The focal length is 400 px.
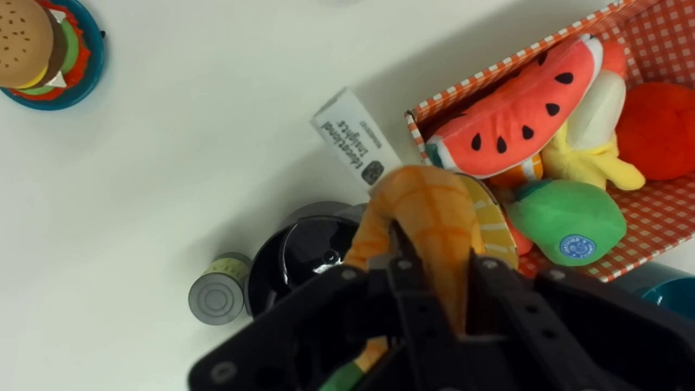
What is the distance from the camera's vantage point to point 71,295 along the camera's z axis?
0.36 m

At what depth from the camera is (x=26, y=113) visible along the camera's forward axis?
0.34 meters

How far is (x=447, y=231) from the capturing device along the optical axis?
0.14 m

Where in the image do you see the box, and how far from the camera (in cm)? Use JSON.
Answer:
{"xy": [461, 89], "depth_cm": 26.9}

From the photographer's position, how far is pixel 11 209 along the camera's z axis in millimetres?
346

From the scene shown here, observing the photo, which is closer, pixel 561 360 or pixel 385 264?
pixel 561 360

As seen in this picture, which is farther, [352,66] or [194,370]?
[352,66]

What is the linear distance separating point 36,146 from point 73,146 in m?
0.03

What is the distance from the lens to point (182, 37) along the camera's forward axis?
1.108ft

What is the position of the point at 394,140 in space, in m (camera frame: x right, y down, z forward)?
(0.041, -0.050, 0.362)

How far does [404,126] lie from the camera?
361mm

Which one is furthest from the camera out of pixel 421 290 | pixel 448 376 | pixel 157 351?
pixel 157 351

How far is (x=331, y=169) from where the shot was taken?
14.22 inches

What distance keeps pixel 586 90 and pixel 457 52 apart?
4.60 inches

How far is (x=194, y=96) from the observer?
1.131 ft

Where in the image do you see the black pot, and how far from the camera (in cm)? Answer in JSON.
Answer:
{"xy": [266, 266], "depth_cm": 29.4}

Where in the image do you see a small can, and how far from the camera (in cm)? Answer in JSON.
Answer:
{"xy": [217, 295], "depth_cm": 30.8}

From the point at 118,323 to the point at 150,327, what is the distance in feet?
0.10

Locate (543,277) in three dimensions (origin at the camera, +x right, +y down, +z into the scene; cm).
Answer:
(5.7, 2.4, 11.7)

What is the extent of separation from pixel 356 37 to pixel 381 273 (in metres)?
0.27
